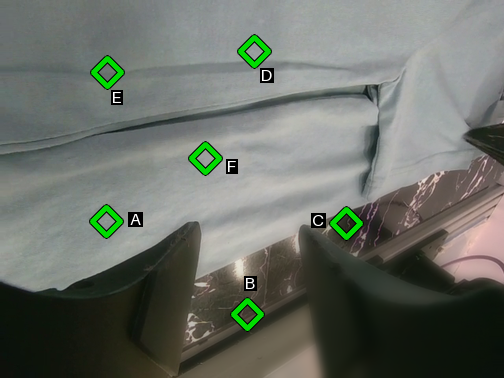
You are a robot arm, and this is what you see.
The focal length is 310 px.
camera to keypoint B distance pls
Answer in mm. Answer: Roughly 318 millimeters
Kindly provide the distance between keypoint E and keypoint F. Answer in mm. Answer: Roughly 69 millimeters
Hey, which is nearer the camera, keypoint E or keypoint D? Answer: Keypoint E
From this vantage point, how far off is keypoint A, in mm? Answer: Roughly 173 millimeters
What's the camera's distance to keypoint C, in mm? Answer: Roughly 334 millimeters
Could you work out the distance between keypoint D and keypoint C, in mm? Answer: Roughly 224 millimeters
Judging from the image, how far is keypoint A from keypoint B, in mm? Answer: Roughly 198 millimeters
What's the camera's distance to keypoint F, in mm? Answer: Roughly 186 millimeters
